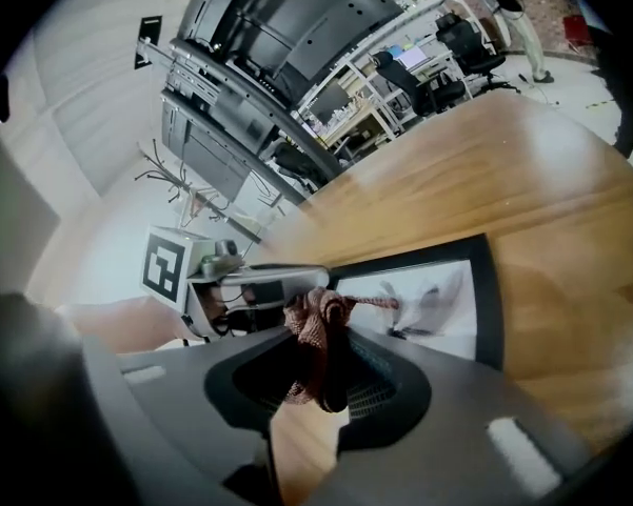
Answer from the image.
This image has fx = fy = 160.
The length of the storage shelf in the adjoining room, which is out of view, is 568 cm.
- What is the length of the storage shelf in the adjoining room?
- The storage shelf in the adjoining room is 568 cm long.
- What's the range from the camera to the pinkish-brown cloth at (310, 324)? Say it as you would aloud.
- Ten centimetres.
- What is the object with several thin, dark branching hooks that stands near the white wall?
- A coat rack.
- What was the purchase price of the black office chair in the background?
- The price of the chair cannot be determined from the photo.
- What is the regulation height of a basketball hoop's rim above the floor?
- The regulation height of a basketball rim is 10 feet, or approximately 3.05 metres.
- Depth of the surface at (333, 127) from the viewer? Say it as you would aloud.
- One hundred ninety-one centimetres.
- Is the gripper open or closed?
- The gripper is closed on a piece of fabric.
- Find the distance between the surface at (294, 224) and the camera. Say it as you would aloud.
- Forty-nine centimetres.
